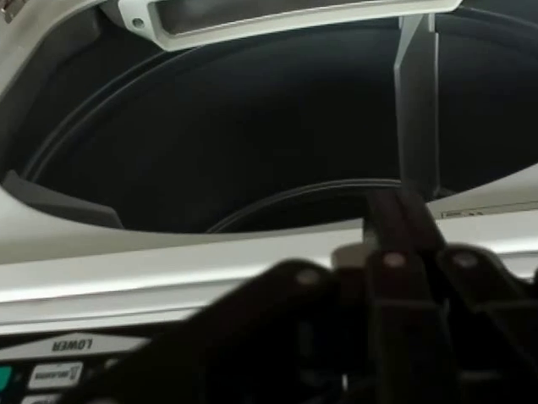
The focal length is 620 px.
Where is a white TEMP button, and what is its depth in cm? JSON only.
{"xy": [53, 375], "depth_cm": 28.0}
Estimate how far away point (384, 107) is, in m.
0.95
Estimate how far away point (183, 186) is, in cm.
98.2
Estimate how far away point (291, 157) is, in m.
1.05
